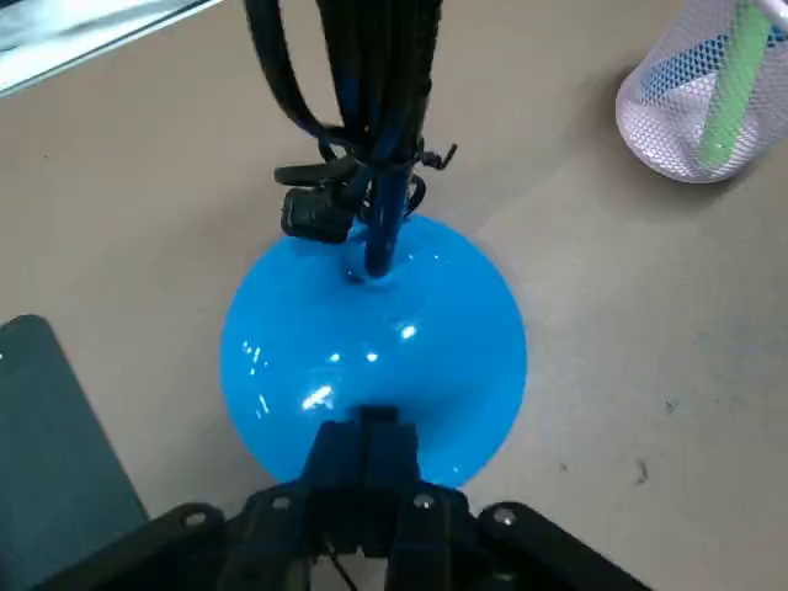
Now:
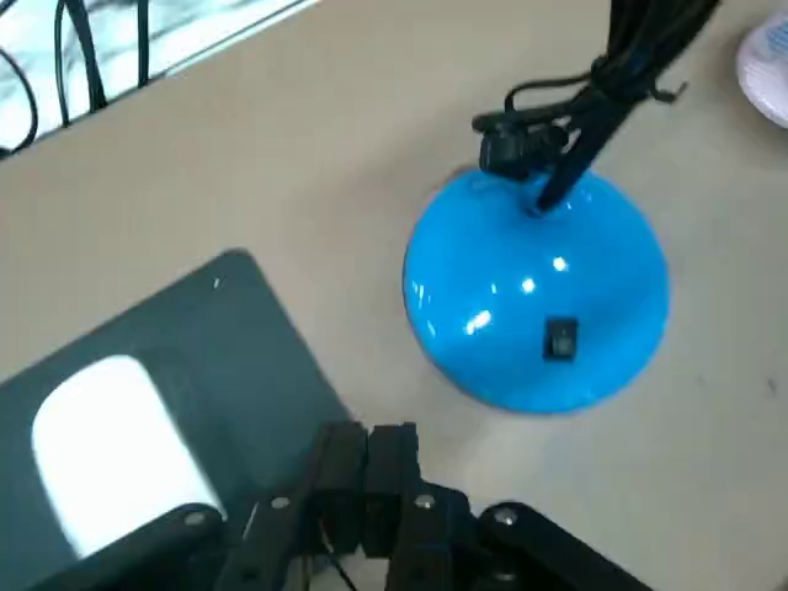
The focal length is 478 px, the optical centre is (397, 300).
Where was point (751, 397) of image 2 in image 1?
[621, 484]
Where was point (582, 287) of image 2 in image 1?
[428, 359]
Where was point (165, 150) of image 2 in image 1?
out of view
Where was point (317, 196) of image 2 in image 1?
[133, 253]
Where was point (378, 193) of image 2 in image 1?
[205, 250]
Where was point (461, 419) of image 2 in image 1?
hidden
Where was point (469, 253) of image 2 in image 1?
[297, 321]
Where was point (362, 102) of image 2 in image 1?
[196, 145]
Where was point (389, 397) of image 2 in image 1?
[197, 492]
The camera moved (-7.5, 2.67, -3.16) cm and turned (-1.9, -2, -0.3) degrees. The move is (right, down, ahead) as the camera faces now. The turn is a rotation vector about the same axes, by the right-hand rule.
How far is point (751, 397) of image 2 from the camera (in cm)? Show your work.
Match in image 1: (621, 484)
Lens distortion: small
With the camera's turn undone = (621, 484) rotated by (1.9, 2, 0.3) degrees = (638, 470)
Disparity in x = 638 − 751 = -113 px
Pixels from centre = 638 − 397 = 241 px
Depth = (focal length × move right − pixels from centre × move ahead) ÷ disparity = (478 × (-7.5) − 241 × (-3.16)) ÷ (-113) = (-3585 − (-761.56)) ÷ (-113) = -2823.44 ÷ (-113) = 25.0 cm
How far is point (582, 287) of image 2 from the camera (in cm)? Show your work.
Match in image 1: (428, 359)
Lens distortion: small
With the camera's turn undone = (428, 359) rotated by (1.9, 2, 0.3) degrees = (444, 343)
Disparity in x = 444 − 582 = -138 px
Pixels from centre = 444 − 397 = 47 px
Depth = (focal length × move right − pixels from centre × move ahead) ÷ disparity = (478 × (-7.5) − 47 × (-3.16)) ÷ (-138) = (-3585 − (-148.52)) ÷ (-138) = -3436.48 ÷ (-138) = 24.9 cm
